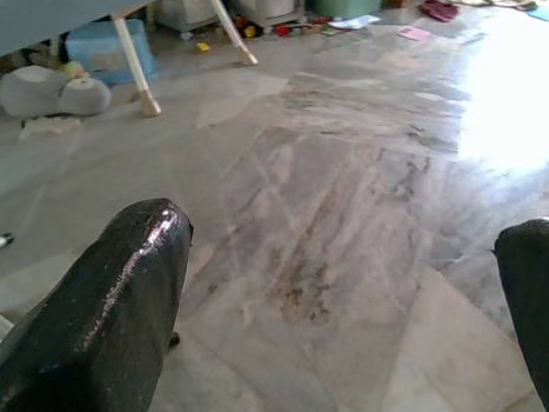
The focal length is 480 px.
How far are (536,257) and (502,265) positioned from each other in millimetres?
16

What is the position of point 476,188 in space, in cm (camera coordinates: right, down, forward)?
(55.1, -4.5, 127.5)

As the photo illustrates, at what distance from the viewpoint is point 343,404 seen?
843 mm

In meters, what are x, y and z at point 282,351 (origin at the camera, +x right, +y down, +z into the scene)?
(0.017, 0.286, 0.927)

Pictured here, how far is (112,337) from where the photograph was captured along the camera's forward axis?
0.062 meters

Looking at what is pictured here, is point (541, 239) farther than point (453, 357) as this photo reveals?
No

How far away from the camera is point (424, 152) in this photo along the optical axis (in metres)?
1.408

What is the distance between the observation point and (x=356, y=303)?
3.293 feet

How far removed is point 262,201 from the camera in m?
1.258

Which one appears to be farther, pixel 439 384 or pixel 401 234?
pixel 401 234

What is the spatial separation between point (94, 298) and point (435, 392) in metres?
0.907

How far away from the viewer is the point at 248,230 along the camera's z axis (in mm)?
1181

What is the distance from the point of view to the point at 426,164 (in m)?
1.363

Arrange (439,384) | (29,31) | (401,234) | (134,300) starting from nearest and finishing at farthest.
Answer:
1. (134,300)
2. (29,31)
3. (439,384)
4. (401,234)

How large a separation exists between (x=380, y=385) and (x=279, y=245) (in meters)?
0.406

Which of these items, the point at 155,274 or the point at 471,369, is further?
the point at 471,369

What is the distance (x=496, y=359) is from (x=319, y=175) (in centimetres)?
65.6

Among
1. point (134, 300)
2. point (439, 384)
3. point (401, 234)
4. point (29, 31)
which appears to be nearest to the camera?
point (134, 300)

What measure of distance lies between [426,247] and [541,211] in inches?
13.81

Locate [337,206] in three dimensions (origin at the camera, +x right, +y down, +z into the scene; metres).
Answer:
(0.166, 0.003, 1.234)

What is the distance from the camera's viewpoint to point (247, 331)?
96.5cm

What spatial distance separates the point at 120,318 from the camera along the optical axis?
65mm

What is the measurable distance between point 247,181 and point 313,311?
18.28 inches
